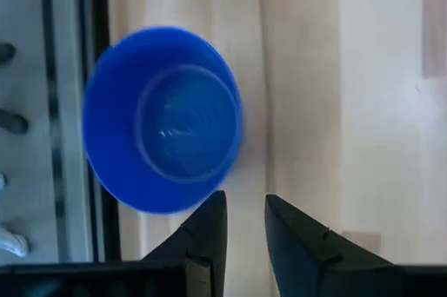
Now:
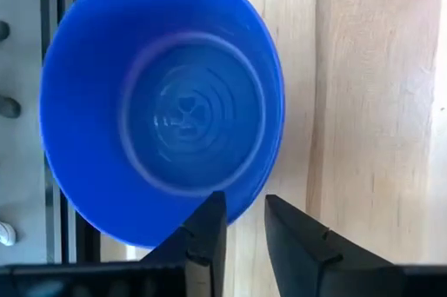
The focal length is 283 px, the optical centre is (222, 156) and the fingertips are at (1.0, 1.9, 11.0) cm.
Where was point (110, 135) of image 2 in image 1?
[128, 142]
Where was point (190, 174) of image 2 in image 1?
[187, 167]
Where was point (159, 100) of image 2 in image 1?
[163, 115]
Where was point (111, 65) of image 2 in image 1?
[128, 92]
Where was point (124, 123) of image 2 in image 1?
[138, 132]
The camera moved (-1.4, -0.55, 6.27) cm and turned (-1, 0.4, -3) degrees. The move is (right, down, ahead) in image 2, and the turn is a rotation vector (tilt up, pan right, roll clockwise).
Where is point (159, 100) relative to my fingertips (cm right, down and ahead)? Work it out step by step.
In image 1: (163, 115)
Lens distortion: small
With the camera's turn undone = (163, 115) rotated by (1, -0.4, 3) degrees = (163, 107)
Disparity in y = 107 - 100 = 7 px, too small to triangulate
Estimated depth ≈ 16.6 cm
Right of the camera = (x - centre x) × depth / focal length = (159 - 222) × 16.6 / 283 = -3.7 cm
Down from the camera = (y - centre y) × depth / focal length = (100 - 156) × 16.6 / 283 = -3.3 cm
Offset = (right, down, depth) - fingertips = (-3.7, -3.3, 16.6) - (1.0, 1.9, 11.0) = (-4.7, -5.2, 5.6) cm
Between the fingers? no
